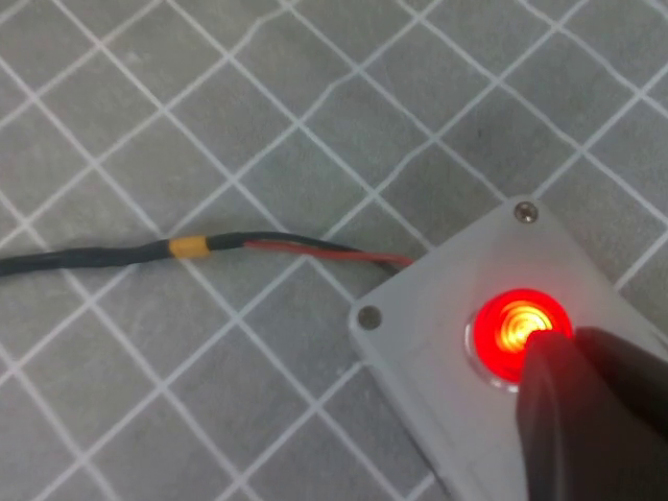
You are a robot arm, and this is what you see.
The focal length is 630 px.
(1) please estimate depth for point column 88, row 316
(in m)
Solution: 0.269 m.
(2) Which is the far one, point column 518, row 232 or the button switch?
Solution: Point column 518, row 232, it's more distant.
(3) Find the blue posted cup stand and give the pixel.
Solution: I don't see any blue posted cup stand in this image.
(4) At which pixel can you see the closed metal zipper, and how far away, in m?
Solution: I don't see any closed metal zipper in this image.
